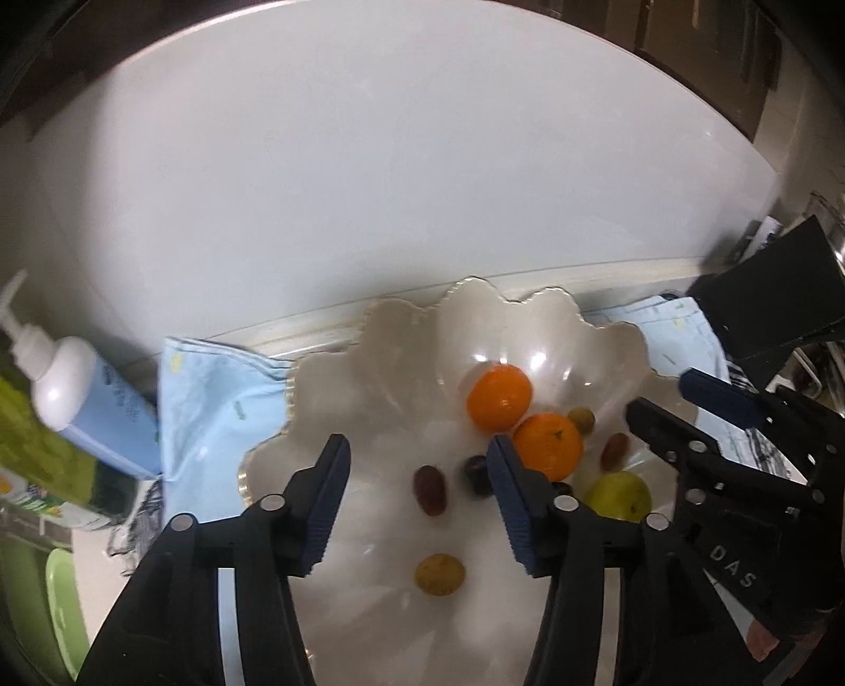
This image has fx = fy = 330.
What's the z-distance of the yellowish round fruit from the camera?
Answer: That's 146 mm.
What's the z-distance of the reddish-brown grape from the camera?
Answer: That's 181 mm.
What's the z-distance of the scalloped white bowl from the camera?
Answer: That's 179 mm.
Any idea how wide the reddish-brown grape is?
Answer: Maybe 20 mm.
